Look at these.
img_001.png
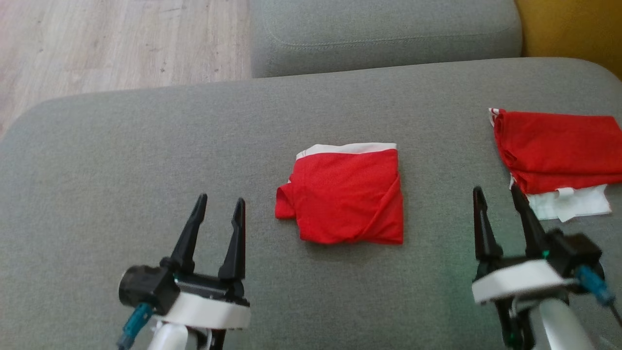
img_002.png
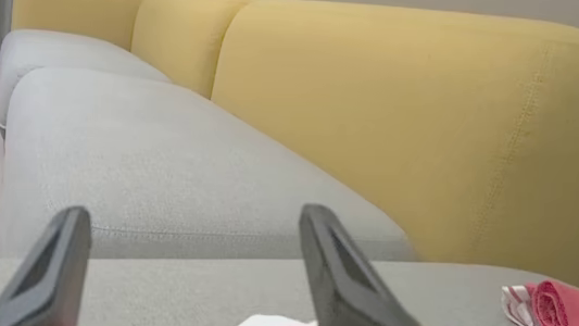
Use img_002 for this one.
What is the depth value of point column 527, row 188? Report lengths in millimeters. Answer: About 811 millimetres.
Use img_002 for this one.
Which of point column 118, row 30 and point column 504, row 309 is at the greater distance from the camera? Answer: Point column 118, row 30.
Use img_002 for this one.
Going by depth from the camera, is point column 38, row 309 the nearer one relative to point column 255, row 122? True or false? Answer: True.
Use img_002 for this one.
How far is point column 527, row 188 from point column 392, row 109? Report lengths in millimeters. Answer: About 258 millimetres.
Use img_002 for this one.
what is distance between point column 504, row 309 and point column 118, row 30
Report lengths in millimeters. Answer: About 2507 millimetres.
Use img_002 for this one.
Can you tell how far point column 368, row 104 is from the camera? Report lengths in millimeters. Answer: About 1030 millimetres.
